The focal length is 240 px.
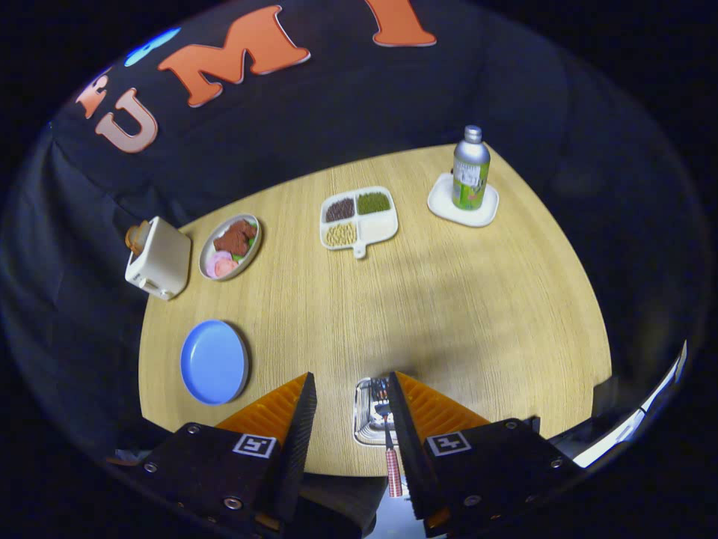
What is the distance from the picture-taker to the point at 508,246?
0.374 m

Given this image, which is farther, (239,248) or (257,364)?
(239,248)

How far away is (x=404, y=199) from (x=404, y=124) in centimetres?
29.9

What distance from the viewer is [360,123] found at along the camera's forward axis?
1.840 feet

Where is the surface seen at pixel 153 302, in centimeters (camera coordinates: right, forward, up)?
(-67.2, 58.8, -11.6)

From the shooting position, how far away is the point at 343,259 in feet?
1.507

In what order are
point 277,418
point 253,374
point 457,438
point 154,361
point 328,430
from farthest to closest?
point 154,361 > point 253,374 > point 328,430 > point 277,418 > point 457,438

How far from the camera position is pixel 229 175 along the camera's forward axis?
69.9cm

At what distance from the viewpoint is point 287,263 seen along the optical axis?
497mm

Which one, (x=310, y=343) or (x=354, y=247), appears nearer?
(x=310, y=343)

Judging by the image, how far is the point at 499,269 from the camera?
360 mm

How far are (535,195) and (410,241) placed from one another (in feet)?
1.053

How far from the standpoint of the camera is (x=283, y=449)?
6.4 cm

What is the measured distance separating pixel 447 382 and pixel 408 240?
0.285 metres

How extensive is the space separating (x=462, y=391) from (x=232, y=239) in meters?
0.604

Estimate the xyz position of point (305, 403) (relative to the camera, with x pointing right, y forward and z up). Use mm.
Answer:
(-26, 103, -76)

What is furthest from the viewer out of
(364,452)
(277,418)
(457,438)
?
(364,452)

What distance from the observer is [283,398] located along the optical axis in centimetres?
10.5

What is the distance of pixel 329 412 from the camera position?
324 millimetres

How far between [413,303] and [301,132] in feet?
1.955

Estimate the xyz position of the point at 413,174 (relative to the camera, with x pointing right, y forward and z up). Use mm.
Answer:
(130, 538, 260)

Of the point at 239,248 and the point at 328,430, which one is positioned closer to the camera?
the point at 328,430

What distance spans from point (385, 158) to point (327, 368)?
0.592 meters
